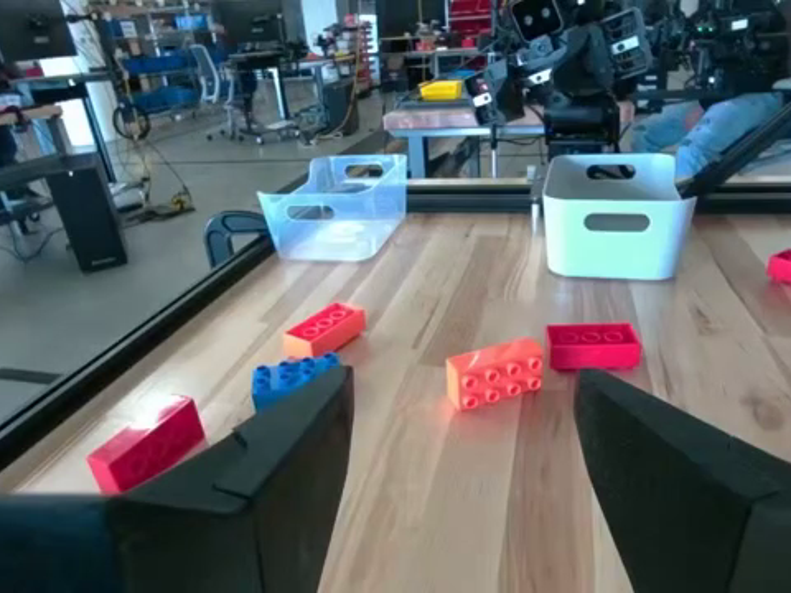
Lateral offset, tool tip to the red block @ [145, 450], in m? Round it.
left: 0.18 m

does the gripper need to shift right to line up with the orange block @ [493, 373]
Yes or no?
yes

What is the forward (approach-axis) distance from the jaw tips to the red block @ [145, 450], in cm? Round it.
about 17 cm

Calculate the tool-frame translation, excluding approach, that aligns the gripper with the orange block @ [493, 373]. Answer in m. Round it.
right: 0.03 m, down: 0.11 m

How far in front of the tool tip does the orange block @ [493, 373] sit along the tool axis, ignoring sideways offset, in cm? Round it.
about 22 cm

